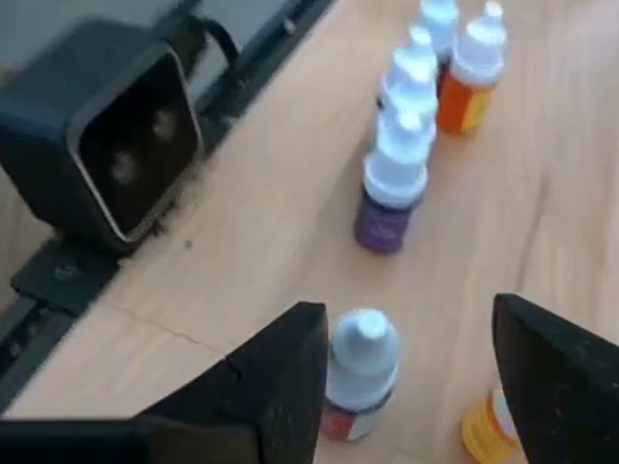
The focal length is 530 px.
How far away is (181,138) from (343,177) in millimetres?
56

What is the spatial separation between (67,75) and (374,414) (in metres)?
0.106

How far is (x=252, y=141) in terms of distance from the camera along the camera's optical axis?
7.46 inches

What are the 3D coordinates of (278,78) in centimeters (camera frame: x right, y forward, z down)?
(-1.2, 21.0, -6.2)

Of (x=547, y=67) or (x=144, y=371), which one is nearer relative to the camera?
(x=144, y=371)

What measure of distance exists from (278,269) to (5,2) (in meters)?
1.719

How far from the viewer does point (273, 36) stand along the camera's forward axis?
227mm

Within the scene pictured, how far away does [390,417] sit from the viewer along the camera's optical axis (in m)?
0.135

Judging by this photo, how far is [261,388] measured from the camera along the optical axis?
0.220 ft

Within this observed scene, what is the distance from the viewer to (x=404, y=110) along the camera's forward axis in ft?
0.461

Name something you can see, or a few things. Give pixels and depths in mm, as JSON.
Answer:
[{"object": "small white-capped bottle", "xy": [359, 371], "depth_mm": 105}, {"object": "orange bottle", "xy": [487, 432], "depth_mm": 119}]

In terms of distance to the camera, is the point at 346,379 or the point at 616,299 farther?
the point at 616,299

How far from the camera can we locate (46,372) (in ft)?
0.460

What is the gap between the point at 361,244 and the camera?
165mm

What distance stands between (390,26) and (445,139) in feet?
0.239

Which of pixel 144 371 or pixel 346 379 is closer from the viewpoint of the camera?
pixel 346 379

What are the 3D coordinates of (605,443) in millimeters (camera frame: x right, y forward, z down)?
(38, 63, 27)

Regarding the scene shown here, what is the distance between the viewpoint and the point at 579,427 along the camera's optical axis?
0.228 ft
